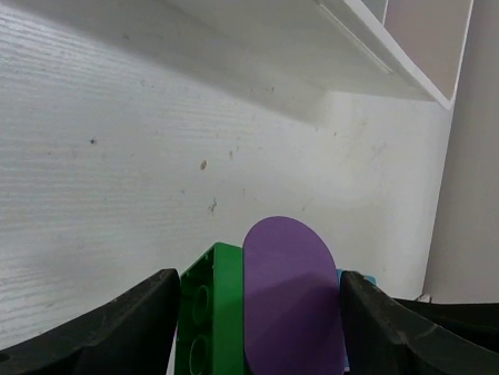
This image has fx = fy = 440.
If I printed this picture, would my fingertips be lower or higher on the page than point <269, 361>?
The fingertips are higher in the picture.
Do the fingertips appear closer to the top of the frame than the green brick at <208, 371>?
Yes.
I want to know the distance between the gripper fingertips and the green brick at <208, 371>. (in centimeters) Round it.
4 centimeters in a straight line.
